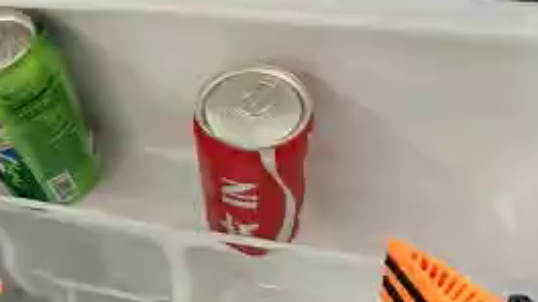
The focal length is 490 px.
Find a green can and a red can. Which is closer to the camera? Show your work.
Green can: pixel (19, 111), depth ~ 24.6 cm
Red can: pixel (253, 166), depth ~ 21.8 cm
Compare the depths: 21.8 < 24.6
Answer: red can
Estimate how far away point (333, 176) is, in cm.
29.8
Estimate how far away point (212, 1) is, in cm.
22.0
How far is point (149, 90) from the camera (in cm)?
29.2
